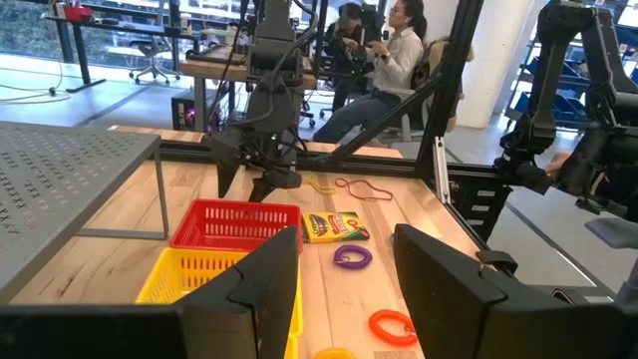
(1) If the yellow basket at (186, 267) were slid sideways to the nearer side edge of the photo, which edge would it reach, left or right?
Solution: left
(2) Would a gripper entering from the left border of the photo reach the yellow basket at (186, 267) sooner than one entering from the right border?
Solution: yes
